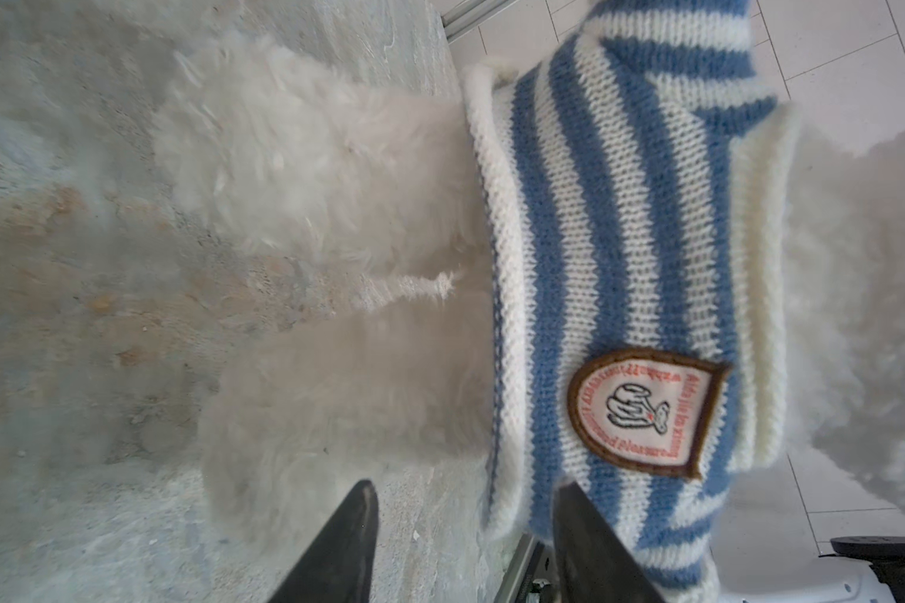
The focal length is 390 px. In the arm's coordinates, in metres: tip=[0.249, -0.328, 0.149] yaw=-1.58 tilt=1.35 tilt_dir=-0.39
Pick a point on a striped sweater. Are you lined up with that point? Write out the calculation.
Striped sweater: at (633, 144)
Spot straight below the gripper: (140, 545)
Offset right in the picture: about -0.021 m, after correcting for the viewing angle (in raw pixels, the point is right of the landing spot)
Offset up in the picture: about 0.064 m
Picture right, in the arm's axes = (cos(yaw), sin(yaw)) = (cos(-1.58), sin(-1.58)) = (-0.009, -1.000)
Picture up, in the arm's axes = (-sin(yaw), cos(yaw)) = (1.000, -0.009)
Move = offset right * picture right + offset up * picture up = -0.021 * (-0.009, -1.000) + 0.064 * (1.000, -0.009) = (0.064, 0.020) m
Goal = tip + move = (0.249, -0.328) + (0.064, 0.020) = (0.313, -0.308) m
Length of the move = sqrt(0.064^2 + 0.020^2) = 0.067 m
Lined up (within 0.02 m)? 0.067 >= 0.02, so no
